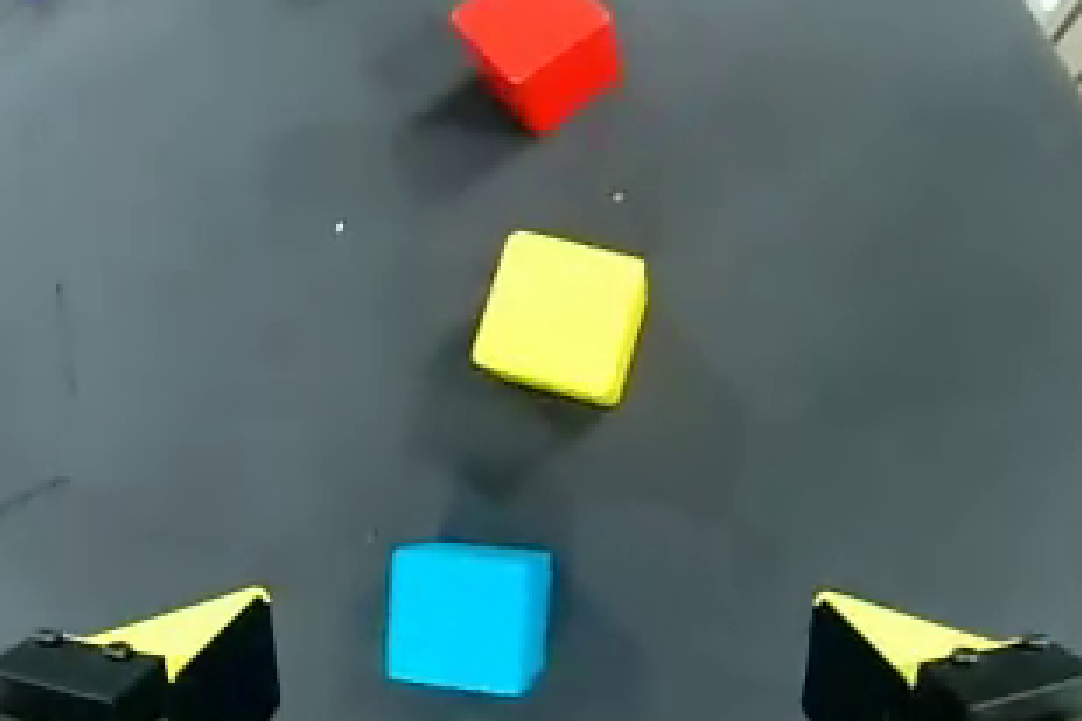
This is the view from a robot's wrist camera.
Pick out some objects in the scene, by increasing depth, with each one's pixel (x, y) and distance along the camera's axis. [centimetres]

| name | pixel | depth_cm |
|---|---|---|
| blue cube | [460, 614] | 14.7 |
| yellow cube | [562, 316] | 15.4 |

